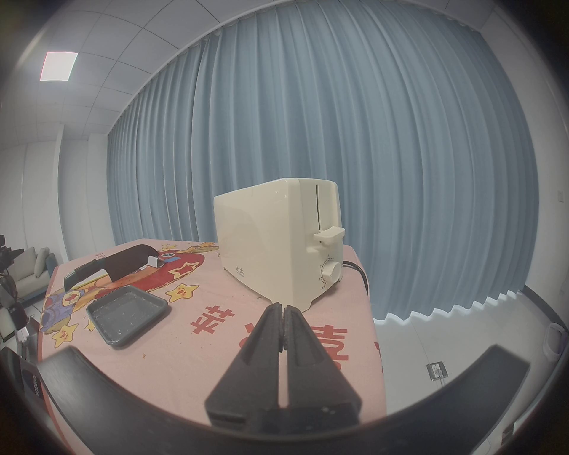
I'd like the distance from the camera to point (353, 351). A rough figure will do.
About 0.11 meters
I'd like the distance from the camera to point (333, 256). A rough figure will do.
About 0.21 meters
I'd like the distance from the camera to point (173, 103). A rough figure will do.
About 1.08 meters
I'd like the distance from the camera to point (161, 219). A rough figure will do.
About 1.37 meters
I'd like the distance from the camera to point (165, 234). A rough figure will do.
About 1.40 meters
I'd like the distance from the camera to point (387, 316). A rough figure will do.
About 0.93 meters
